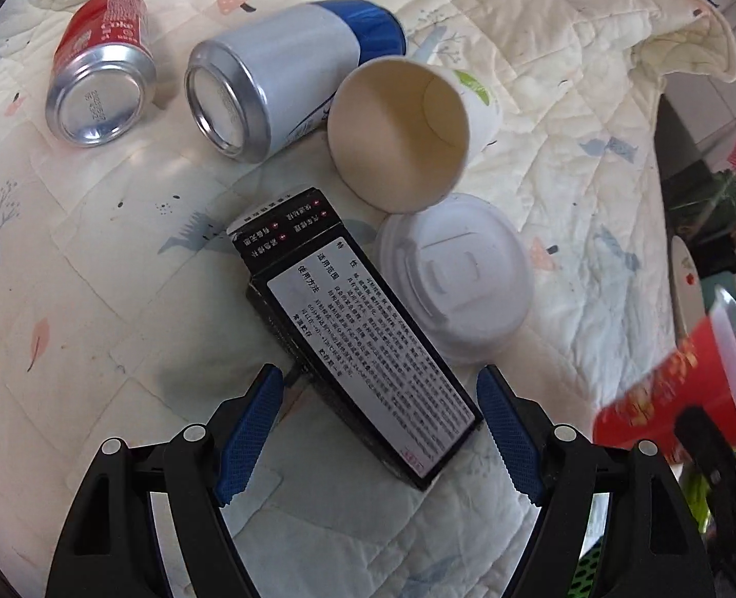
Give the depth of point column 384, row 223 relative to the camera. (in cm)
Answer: About 14.9 centimeters.
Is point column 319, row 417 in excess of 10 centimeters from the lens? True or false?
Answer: True.
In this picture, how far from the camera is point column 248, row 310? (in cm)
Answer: About 12.5 centimeters.
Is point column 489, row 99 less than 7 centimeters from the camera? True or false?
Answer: False.
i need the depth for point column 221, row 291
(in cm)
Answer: About 12.3 centimeters.
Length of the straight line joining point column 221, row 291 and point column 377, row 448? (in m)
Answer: About 0.089 meters.
